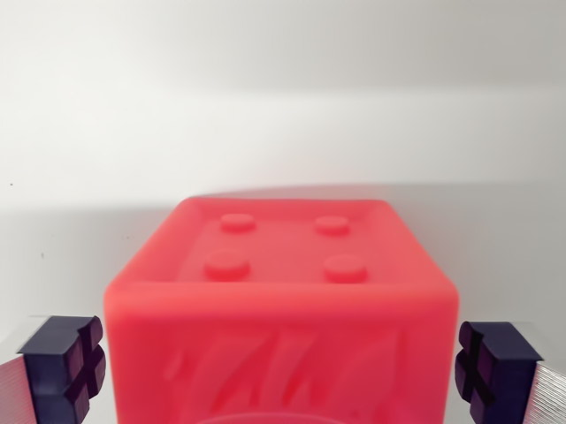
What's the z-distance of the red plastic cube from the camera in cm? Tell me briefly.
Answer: Depth: 6.8 centimetres.
